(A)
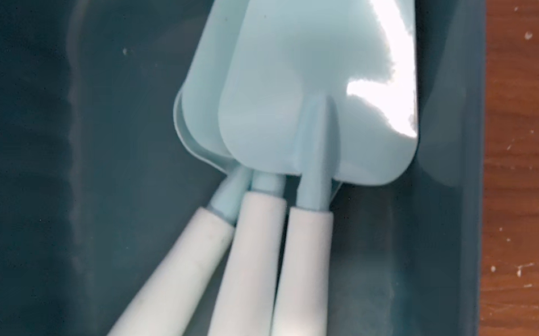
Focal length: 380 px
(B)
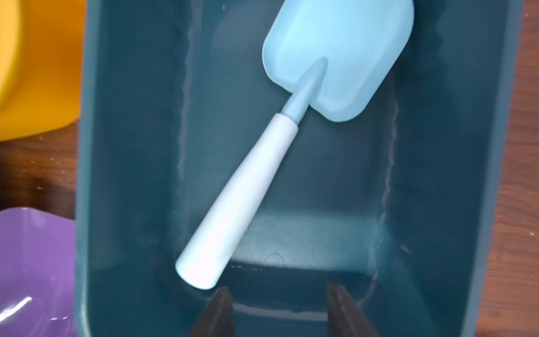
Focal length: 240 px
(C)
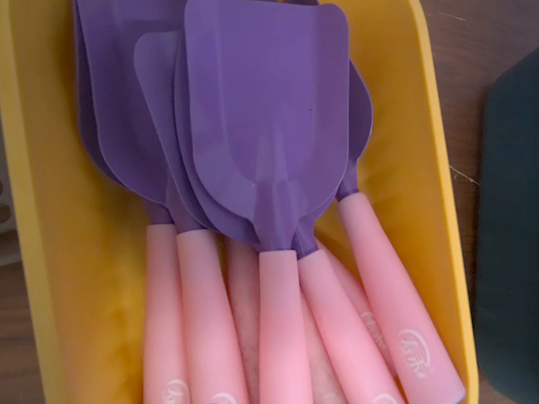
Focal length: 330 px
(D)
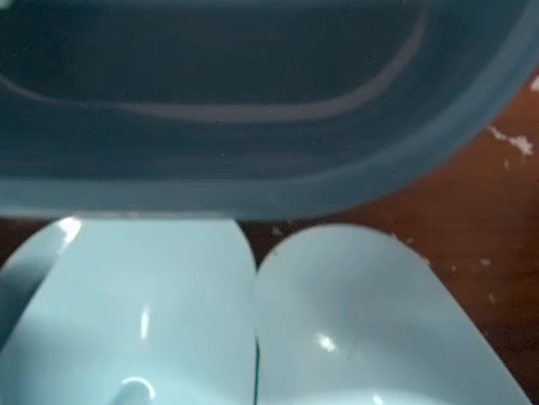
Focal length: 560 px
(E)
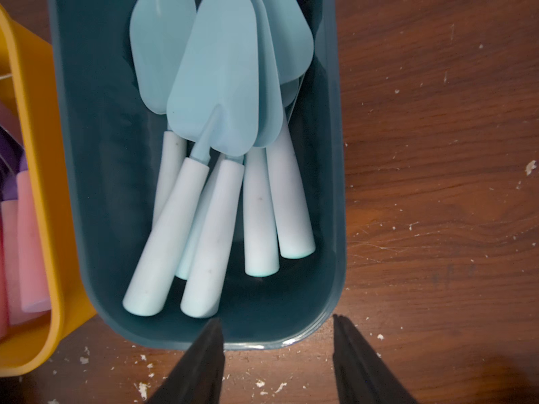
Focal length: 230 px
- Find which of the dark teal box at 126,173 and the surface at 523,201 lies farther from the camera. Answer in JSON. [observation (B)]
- {"estimate": "surface at 523,201"}
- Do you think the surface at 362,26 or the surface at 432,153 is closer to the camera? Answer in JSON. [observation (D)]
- {"estimate": "surface at 432,153"}
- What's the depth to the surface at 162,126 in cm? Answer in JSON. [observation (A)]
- {"estimate_cm": 18.7}
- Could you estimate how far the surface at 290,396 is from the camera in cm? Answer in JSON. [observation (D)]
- {"estimate_cm": 14.7}
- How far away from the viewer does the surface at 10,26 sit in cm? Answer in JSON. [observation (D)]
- {"estimate_cm": 16.4}
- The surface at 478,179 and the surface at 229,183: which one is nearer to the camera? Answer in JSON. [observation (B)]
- {"estimate": "surface at 478,179"}
